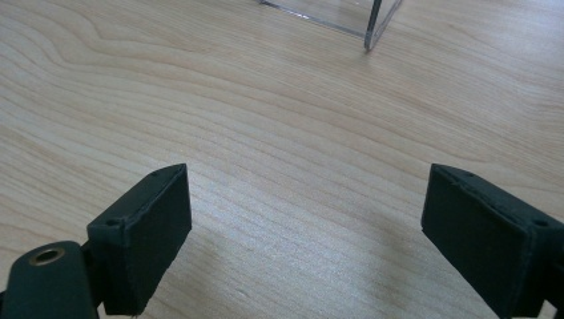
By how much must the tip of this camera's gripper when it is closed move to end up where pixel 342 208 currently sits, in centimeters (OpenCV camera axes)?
(1.7, 1.4, 0.8)

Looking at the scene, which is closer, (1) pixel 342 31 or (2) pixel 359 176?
(2) pixel 359 176

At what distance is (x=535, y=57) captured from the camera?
16.5 cm

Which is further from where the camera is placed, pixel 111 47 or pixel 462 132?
pixel 111 47

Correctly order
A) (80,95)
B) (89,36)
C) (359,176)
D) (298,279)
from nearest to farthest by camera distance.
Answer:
(298,279), (359,176), (80,95), (89,36)

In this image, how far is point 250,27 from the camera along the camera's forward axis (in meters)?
0.179

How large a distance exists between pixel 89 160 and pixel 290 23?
136 millimetres

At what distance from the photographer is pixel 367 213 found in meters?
0.120

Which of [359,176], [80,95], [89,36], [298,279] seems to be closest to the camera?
[298,279]

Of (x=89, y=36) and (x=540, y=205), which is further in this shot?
(x=89, y=36)

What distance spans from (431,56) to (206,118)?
0.432ft

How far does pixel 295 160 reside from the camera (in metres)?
0.132

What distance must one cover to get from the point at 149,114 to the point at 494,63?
19.1 centimetres

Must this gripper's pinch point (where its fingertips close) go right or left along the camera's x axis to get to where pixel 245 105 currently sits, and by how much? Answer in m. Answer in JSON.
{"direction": "left", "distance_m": 0.027}

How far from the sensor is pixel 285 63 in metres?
0.163

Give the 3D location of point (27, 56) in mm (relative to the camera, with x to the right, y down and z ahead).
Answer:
(-147, -60, 167)

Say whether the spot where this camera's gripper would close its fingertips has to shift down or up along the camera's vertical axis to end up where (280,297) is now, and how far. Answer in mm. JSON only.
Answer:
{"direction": "down", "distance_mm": 43}

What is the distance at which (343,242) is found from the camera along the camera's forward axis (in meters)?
0.114

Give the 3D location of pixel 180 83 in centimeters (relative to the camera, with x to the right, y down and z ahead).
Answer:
(-5.5, -4.1, 15.6)

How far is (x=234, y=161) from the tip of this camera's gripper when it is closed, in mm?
36

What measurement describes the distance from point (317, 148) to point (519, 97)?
113 millimetres

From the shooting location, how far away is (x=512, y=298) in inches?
2.46

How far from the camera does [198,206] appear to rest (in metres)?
0.121

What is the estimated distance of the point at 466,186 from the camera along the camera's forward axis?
0.076m

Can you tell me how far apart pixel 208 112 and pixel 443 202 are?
11.1cm

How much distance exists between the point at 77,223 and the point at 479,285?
0.140 m

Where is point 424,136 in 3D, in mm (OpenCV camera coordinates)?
(69, -11, 139)
